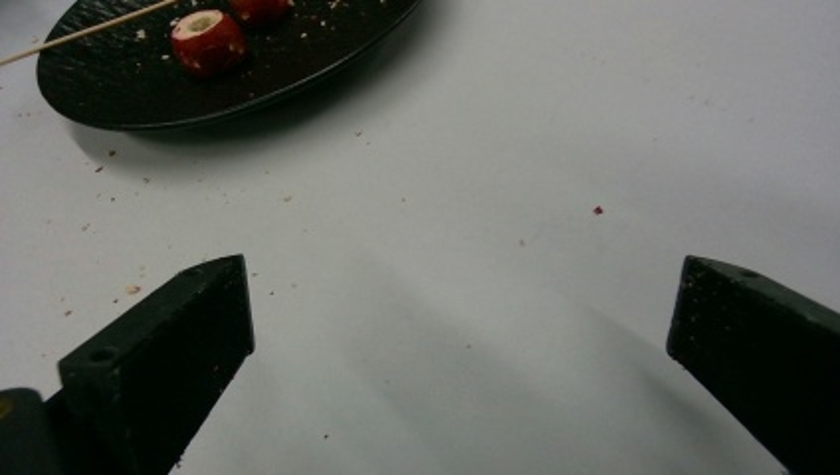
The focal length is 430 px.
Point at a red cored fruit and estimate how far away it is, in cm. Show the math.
Location: (209, 40)
Edge pixels: (178, 57), (239, 27)
Apparent span = √((239 - 178)² + (57 - 27)²) = 68 px
Actual span ≈ 2.9 cm
Distance = focal length · actual span / apparent span = 430 · 2.9 / 68 = 18.3 cm
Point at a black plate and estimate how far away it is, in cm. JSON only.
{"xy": [115, 84], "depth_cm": 20.1}
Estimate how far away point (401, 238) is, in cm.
14.2
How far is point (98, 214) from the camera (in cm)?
17.4
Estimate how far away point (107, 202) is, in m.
0.177
